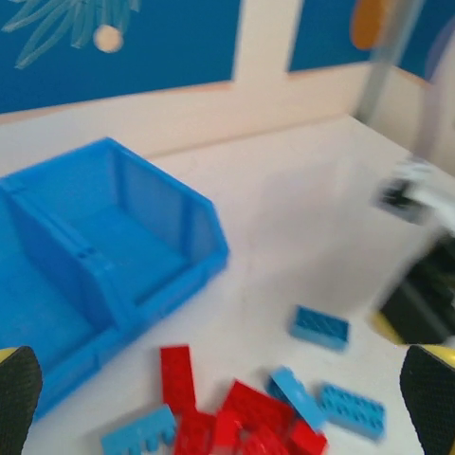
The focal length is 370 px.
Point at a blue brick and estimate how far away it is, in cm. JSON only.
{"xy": [348, 409], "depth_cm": 36.0}
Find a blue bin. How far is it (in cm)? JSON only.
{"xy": [63, 256], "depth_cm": 37.8}
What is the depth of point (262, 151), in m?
0.754
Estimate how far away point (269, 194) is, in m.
0.647
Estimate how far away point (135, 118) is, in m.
0.639
